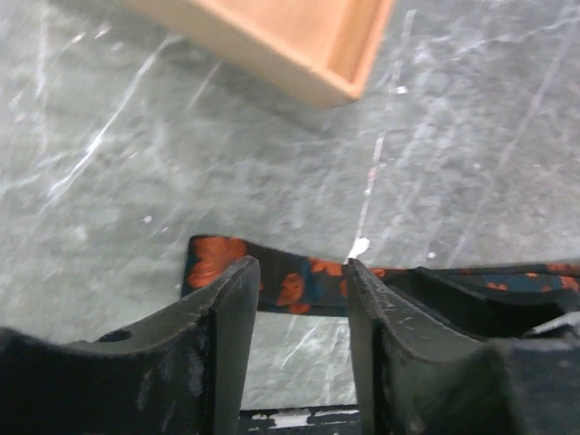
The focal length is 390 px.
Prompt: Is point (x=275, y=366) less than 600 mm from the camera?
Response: yep

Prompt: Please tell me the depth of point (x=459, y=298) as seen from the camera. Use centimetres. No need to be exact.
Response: Point (x=459, y=298) sits about 28 cm away.

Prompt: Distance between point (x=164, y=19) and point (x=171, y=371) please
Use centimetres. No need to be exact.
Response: Around 20 cm, point to point.

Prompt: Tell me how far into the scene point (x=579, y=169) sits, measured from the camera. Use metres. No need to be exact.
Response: It's about 0.43 m away.

